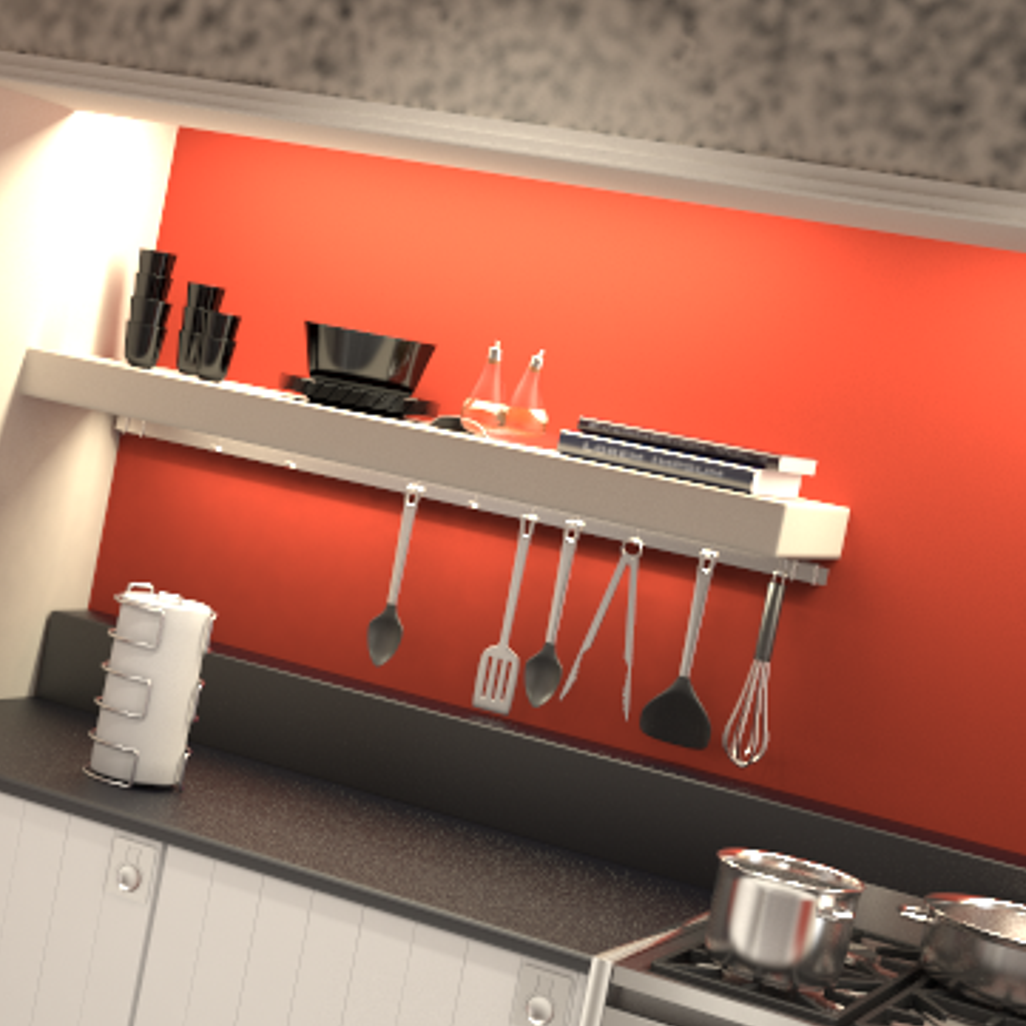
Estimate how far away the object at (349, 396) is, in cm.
433.1
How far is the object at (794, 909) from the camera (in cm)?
346.2
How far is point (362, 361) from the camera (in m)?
4.273
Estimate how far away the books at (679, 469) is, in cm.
399.7
